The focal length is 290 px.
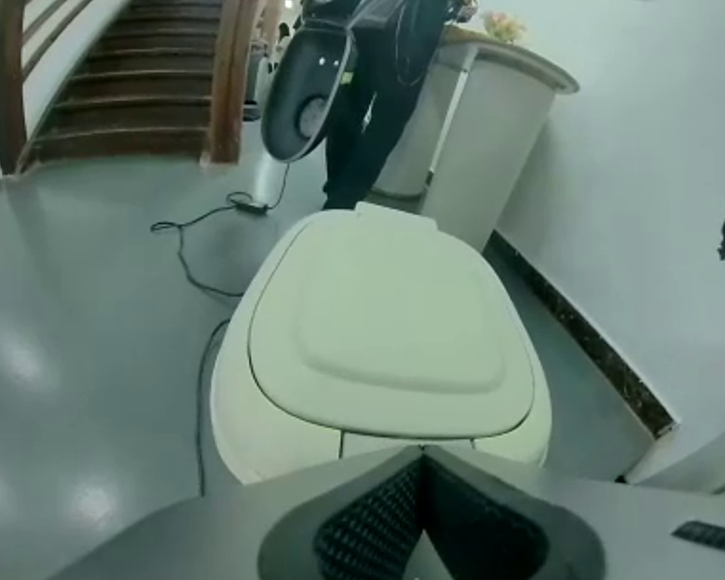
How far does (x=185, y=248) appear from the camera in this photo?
90.6 cm

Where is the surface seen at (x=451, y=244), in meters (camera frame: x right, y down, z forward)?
(0.100, -0.053, 0.314)

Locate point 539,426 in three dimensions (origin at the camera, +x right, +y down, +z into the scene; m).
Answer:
(0.104, 0.084, 0.141)

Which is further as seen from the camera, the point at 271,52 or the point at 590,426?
the point at 271,52

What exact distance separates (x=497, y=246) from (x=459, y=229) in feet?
1.398

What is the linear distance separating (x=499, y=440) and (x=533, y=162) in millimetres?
1323

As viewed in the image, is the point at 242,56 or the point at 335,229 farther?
the point at 242,56

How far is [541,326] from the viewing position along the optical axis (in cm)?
91.6

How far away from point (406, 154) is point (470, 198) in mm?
629

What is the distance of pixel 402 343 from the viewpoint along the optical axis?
17.6 cm

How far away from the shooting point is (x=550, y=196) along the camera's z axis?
39.13 inches

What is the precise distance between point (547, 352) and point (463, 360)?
0.849m

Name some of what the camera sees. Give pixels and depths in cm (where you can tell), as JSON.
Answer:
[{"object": "staircase", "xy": [130, 52]}, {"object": "cream trash bin", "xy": [236, 432], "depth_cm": 12.6}]

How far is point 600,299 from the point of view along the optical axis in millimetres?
798

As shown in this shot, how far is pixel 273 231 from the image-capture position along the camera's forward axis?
3.504ft

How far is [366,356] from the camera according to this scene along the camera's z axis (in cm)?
16.4

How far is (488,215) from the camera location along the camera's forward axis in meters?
0.969

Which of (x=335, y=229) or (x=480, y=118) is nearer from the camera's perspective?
(x=335, y=229)
